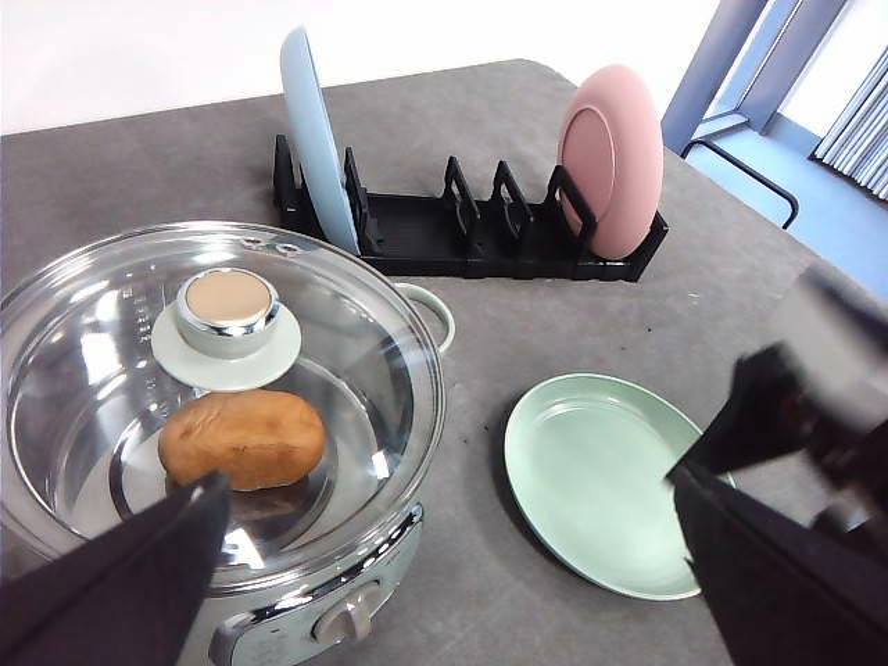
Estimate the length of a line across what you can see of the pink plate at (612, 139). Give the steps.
True size ~ 19.4 cm
Opposite edges: (611, 65), (611, 258)
Size in pixels = 258 - 65 = 193 px
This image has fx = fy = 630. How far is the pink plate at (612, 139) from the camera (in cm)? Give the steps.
Distance = focal length * true size / size in pixels = 630 * 19.4 / 193 = 63.3 cm
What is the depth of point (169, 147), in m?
0.700
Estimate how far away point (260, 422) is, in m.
0.371
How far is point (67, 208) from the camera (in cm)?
59.3
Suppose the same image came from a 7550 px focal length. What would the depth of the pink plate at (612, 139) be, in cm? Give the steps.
Distance = focal length * true size / size in pixels = 7550 * 19.4 / 193 = 758.9 cm
